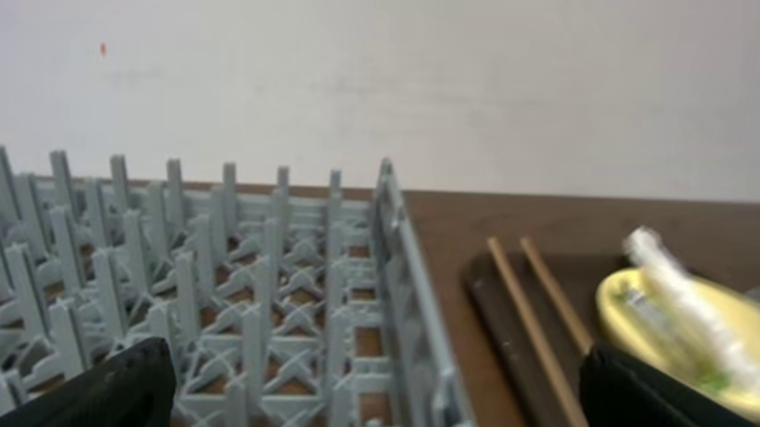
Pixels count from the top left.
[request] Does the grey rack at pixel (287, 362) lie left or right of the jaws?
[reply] Going by the photo, left.
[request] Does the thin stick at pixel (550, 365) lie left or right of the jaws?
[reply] Going by the photo, right.
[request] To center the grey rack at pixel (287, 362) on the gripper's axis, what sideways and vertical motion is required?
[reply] The gripper should go 6.5 cm left and 17.2 cm down.
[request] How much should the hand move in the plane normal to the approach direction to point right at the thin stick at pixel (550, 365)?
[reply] You'd move 14.2 cm right and 21.1 cm down.
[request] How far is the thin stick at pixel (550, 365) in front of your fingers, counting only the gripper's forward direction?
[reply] 20.4 cm from the fingertips.
